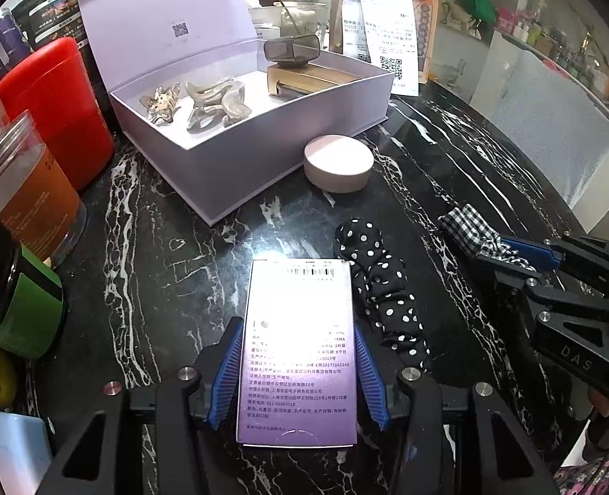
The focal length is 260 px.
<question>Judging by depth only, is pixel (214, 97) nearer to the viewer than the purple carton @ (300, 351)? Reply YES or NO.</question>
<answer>NO.</answer>
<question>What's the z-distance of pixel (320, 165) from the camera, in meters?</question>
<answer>0.164 meters.</answer>
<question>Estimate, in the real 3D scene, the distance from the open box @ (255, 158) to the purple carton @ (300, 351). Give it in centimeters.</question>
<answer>11.5 centimeters.</answer>
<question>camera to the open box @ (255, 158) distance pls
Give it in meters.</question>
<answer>0.153 meters.</answer>
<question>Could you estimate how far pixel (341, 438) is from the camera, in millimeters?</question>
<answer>83 millimeters.</answer>
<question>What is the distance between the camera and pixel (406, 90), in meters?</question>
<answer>0.288 meters.</answer>
